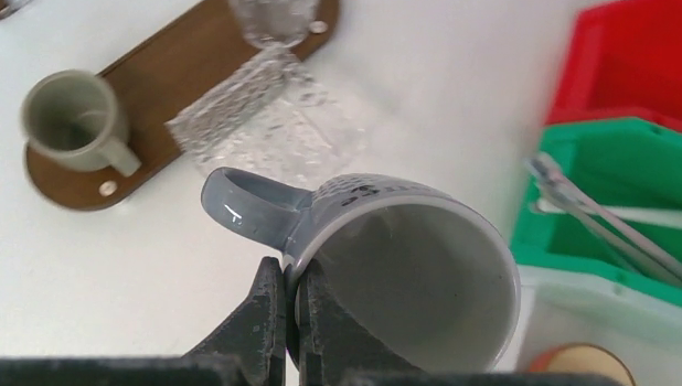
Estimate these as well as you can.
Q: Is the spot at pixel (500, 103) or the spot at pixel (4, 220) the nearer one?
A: The spot at pixel (4, 220)
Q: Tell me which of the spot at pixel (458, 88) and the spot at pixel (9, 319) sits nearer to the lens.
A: The spot at pixel (9, 319)
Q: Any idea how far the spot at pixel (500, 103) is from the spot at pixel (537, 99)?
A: 35 mm
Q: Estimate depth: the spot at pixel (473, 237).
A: 146 mm
